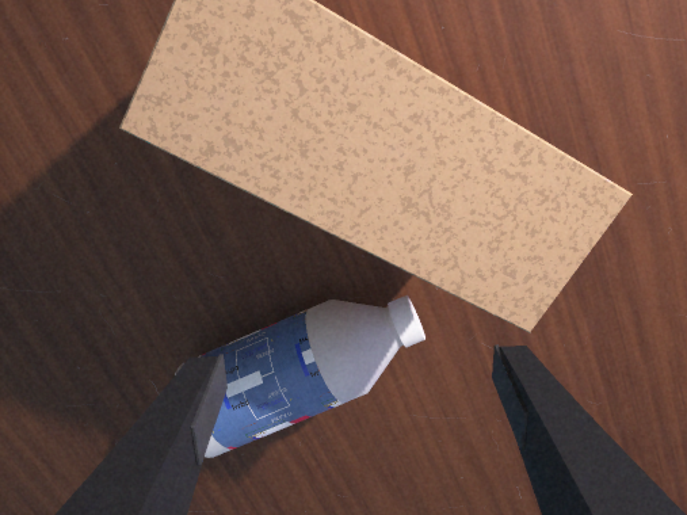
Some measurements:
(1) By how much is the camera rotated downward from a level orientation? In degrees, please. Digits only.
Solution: 66
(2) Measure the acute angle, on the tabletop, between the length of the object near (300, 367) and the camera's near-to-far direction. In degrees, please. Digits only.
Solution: 67
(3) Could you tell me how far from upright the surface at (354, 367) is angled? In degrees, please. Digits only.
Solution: 60
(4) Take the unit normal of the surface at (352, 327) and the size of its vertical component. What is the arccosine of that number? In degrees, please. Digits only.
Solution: 59
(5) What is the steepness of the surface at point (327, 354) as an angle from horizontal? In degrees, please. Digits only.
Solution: 32
